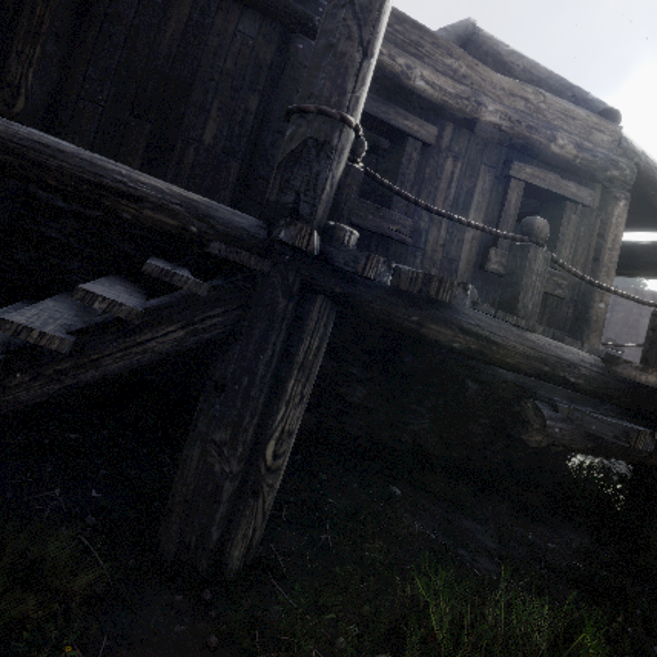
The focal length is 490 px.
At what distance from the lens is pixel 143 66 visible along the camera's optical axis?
14.7ft

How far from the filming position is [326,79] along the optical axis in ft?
9.63

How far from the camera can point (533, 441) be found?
150 inches

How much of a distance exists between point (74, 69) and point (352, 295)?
11.7 ft

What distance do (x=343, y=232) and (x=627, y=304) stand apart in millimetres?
34467

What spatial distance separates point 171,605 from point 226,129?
416 cm

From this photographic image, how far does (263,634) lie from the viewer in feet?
9.11

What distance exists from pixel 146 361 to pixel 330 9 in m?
2.51

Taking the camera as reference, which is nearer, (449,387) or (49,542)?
(49,542)

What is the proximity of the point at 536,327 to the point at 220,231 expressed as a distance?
7.68 ft

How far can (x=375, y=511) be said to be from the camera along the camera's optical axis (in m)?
4.67

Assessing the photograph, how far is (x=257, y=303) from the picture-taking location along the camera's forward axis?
2.84 m

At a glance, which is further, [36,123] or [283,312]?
[36,123]

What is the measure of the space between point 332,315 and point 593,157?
5287 mm

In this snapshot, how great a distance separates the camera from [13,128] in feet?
7.67

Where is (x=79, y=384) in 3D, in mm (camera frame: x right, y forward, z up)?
(-1370, 2601, -307)

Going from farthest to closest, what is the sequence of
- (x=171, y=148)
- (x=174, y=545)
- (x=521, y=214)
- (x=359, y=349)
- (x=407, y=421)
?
1. (x=521, y=214)
2. (x=407, y=421)
3. (x=359, y=349)
4. (x=171, y=148)
5. (x=174, y=545)

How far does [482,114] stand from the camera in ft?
19.3

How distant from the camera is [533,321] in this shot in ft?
12.3

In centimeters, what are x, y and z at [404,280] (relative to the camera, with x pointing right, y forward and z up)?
(44, 298, 30)

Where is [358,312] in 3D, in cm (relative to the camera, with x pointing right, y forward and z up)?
(18, 318, 11)

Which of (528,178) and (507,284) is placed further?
(528,178)

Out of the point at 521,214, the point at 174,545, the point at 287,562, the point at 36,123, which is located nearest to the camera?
the point at 174,545
